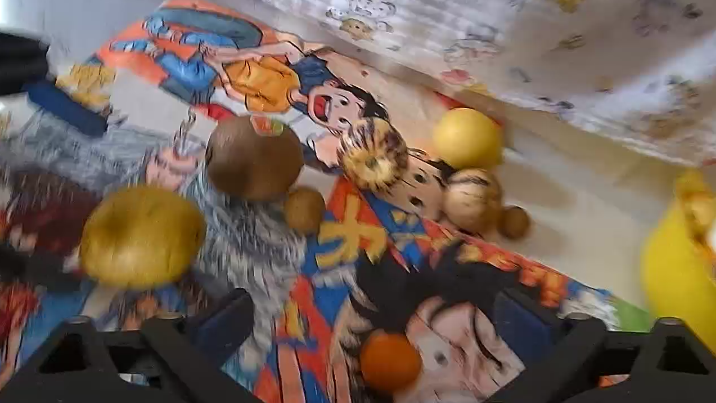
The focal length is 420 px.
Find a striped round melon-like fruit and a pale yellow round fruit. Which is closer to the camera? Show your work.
Striped round melon-like fruit: pixel (371, 148), depth ≈ 28.9 cm
Pale yellow round fruit: pixel (143, 235), depth ≈ 17.7 cm
Compare the depths: 17.7 < 28.9
Closer to the camera: pale yellow round fruit
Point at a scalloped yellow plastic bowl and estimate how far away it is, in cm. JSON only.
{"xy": [680, 286], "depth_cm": 29.4}
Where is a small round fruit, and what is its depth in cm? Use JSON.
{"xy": [390, 362], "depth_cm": 21.2}
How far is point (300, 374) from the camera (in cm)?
21.0
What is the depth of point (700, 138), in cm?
33.6
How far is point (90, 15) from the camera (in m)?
0.43
